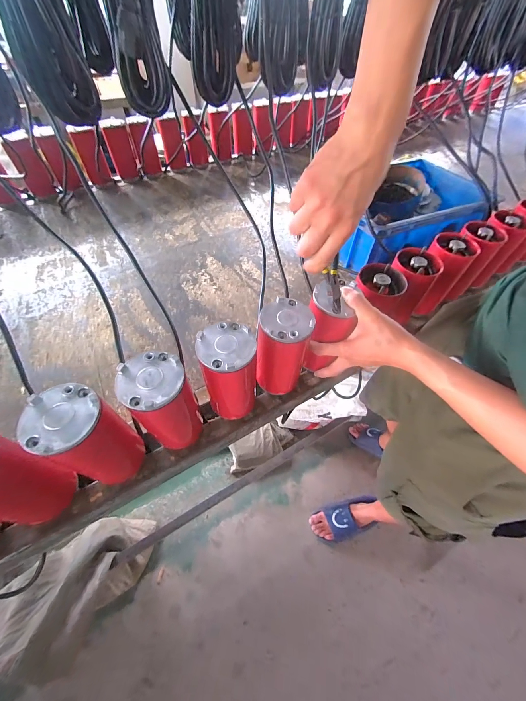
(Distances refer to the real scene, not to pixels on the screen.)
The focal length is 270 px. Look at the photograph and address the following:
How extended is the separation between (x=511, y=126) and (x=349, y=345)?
2.15 meters

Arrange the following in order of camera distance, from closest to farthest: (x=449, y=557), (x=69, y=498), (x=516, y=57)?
1. (x=69, y=498)
2. (x=516, y=57)
3. (x=449, y=557)

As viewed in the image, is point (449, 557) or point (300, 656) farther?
point (449, 557)

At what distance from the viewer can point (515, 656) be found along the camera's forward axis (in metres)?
0.87

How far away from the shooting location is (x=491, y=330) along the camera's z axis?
364 millimetres

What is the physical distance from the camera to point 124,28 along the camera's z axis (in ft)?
0.94

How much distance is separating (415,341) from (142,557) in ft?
3.90

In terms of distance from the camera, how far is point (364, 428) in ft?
4.05

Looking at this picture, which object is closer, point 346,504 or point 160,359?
point 160,359

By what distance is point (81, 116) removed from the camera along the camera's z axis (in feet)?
1.24

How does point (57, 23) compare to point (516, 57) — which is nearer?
point (57, 23)

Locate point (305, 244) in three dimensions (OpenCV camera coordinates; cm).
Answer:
(5.1, -12.7, 32.7)

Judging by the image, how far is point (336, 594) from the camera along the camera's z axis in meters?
0.97

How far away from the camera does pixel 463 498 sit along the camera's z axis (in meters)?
0.43

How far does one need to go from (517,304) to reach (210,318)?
1.652 ft

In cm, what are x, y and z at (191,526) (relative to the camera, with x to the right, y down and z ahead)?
(-27.1, 66.7, 103.3)

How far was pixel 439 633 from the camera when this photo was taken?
0.86 metres

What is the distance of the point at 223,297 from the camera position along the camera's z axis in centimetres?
64.4

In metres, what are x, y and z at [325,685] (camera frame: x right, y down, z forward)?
(0.193, 1.038, 0.844)

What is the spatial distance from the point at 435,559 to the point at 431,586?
0.321 ft

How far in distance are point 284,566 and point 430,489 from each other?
817 millimetres

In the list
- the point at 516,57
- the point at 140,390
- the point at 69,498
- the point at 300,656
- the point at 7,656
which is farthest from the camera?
the point at 300,656

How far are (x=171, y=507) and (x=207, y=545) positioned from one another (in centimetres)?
20.7
